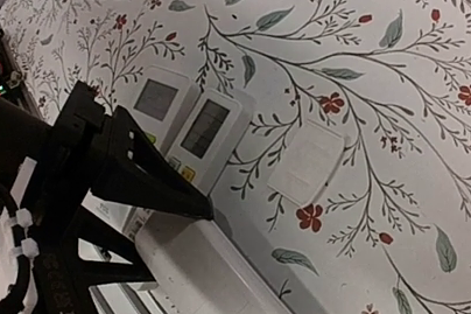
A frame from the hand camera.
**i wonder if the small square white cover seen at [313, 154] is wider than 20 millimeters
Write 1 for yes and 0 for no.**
1

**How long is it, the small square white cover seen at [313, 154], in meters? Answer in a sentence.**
The longest measurement of the small square white cover seen at [313, 154] is around 0.051 meters.

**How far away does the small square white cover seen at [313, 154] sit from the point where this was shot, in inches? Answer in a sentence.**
From the viewpoint of this photo, the small square white cover seen at [313, 154] is 9.9 inches away.

